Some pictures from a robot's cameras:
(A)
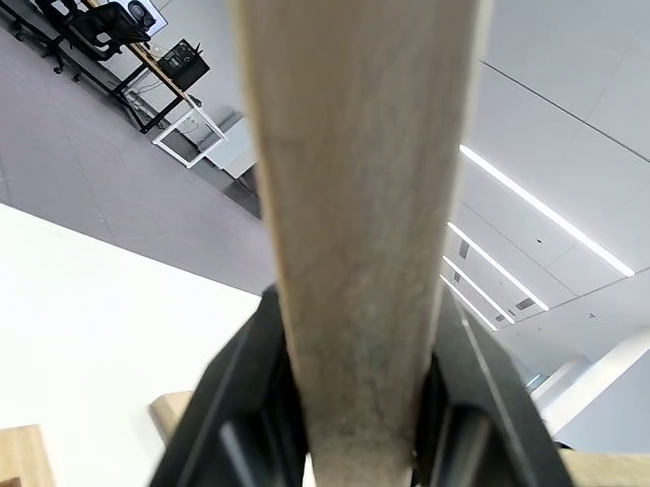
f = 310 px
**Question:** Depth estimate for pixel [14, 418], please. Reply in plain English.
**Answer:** Around 23.1 centimeters.

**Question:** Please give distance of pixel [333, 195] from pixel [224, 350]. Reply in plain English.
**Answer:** My estimate is 3.9 centimeters.

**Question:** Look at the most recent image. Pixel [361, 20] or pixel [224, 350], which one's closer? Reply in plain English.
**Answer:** Pixel [361, 20] is nearer.

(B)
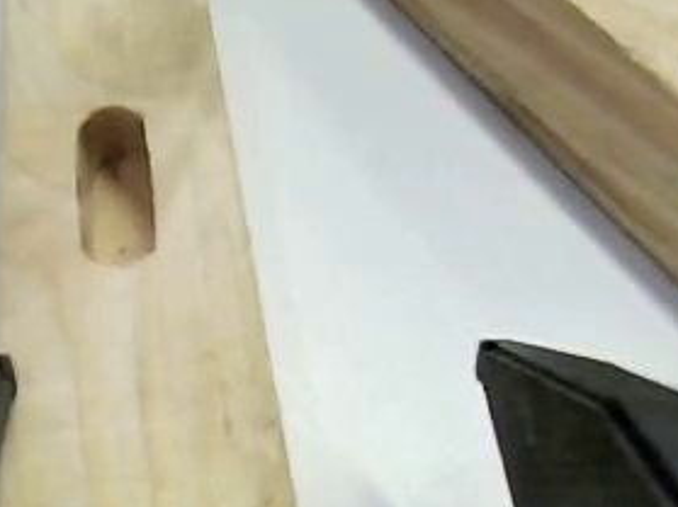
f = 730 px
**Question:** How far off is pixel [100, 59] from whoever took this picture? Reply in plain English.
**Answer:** I'd estimate 12.9 centimeters.

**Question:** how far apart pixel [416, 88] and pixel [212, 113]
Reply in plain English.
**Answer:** Looks like 6.4 centimeters.

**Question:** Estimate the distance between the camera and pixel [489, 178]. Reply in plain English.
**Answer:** Around 16.2 centimeters.

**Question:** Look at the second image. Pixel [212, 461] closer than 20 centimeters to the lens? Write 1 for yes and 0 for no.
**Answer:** 1

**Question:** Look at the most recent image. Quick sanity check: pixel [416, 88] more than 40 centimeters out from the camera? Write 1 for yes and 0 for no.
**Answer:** 0

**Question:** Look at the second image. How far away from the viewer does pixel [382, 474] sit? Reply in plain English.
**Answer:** 11.8 centimeters, roughly.

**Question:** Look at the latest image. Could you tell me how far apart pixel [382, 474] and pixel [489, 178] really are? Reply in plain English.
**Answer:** Looks like 7.0 centimeters.

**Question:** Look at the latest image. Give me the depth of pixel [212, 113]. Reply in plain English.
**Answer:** 12.6 centimeters.

